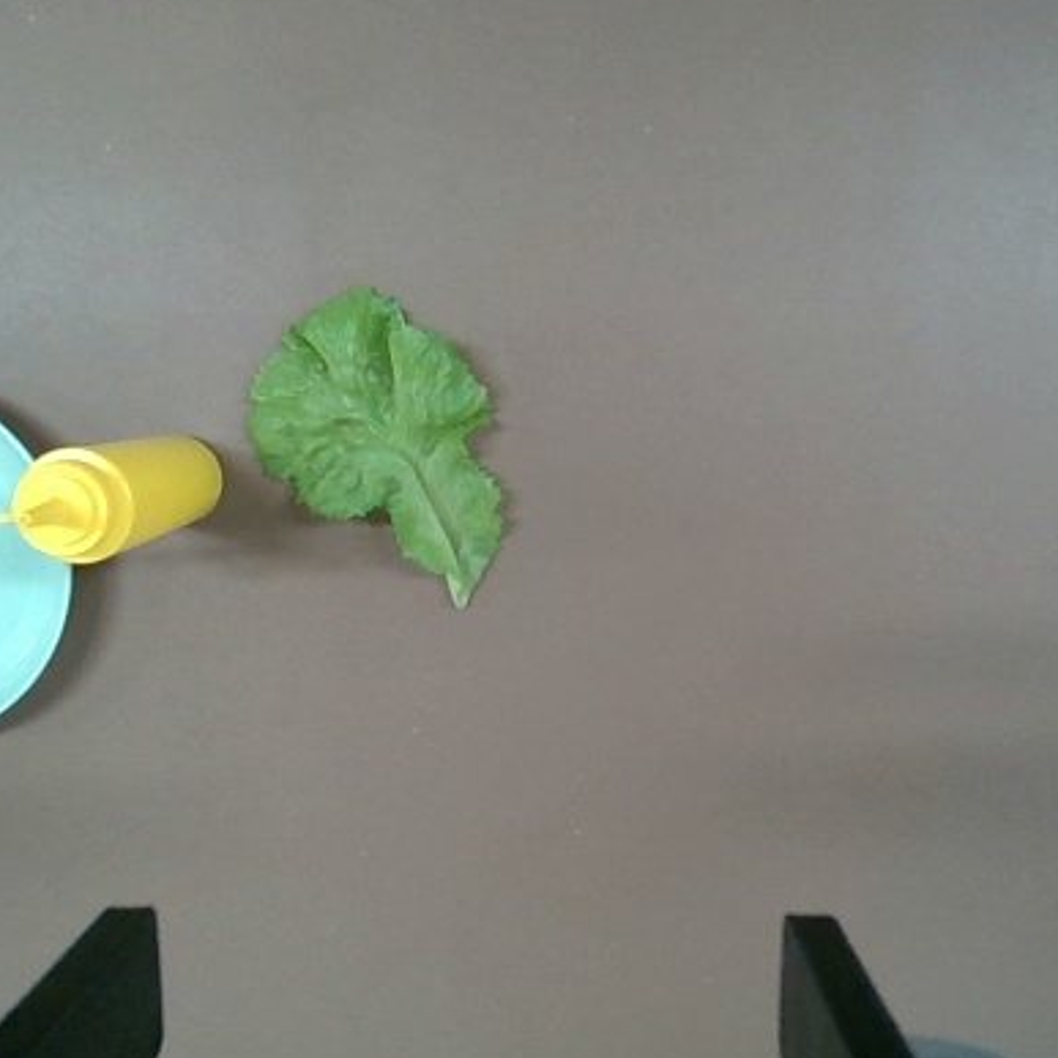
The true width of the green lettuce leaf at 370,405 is 14 cm.
